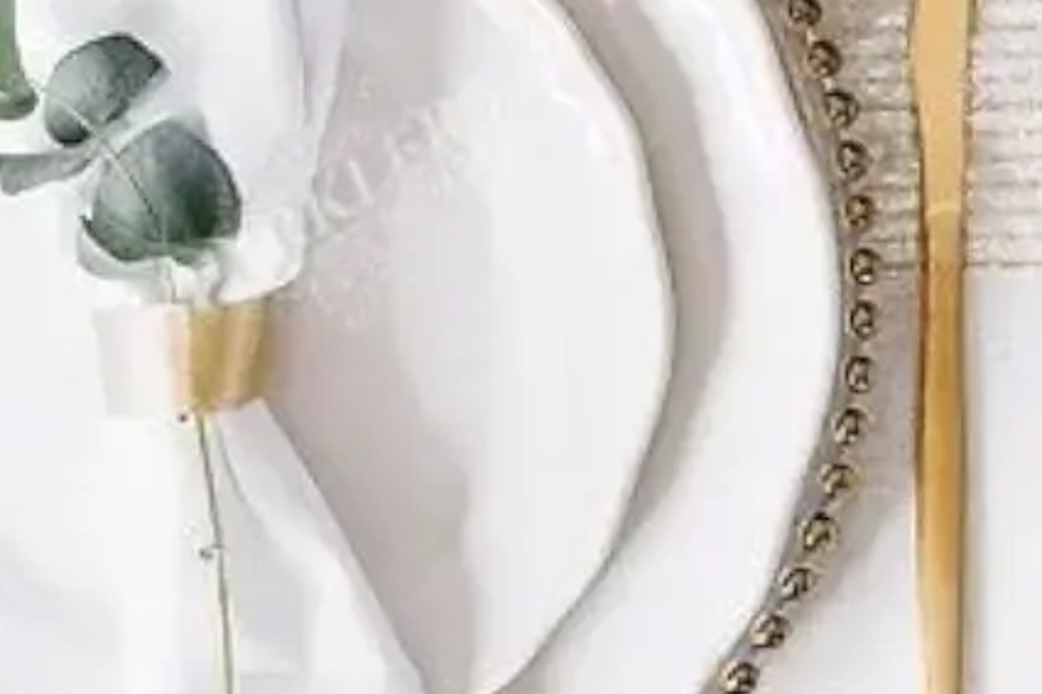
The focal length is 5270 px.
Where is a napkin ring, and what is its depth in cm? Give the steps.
Location: (185, 356)
Edge pixels: (99, 366), (270, 349)
Size in pixels = sqrt((270 - 99)^2 + (366 - 349)^2) = 172 px
True size: about 4.4 cm
Depth = focal length * true size / size in pixels = 5270 * 4.4 / 172 = 134.8 cm
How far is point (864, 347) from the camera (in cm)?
142.1
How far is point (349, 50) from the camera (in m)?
1.404
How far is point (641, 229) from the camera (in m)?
1.399
